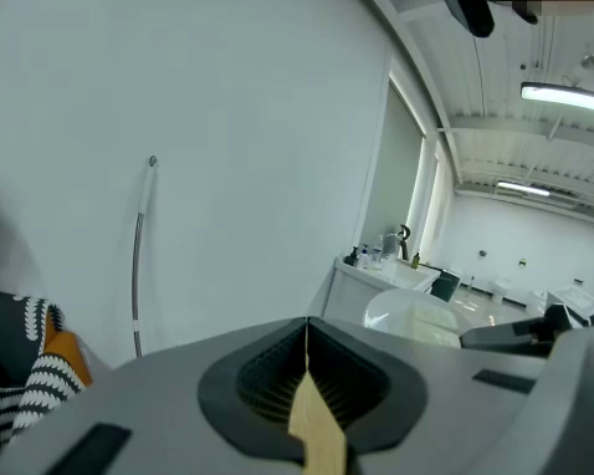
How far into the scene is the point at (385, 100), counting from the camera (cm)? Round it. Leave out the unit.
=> 115
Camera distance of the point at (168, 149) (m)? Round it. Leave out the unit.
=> 0.51
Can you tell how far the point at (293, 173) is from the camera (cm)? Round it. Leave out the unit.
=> 84
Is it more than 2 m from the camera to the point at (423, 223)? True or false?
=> true
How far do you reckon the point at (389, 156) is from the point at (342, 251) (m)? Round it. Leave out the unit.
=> 1.12
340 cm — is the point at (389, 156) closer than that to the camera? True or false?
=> true
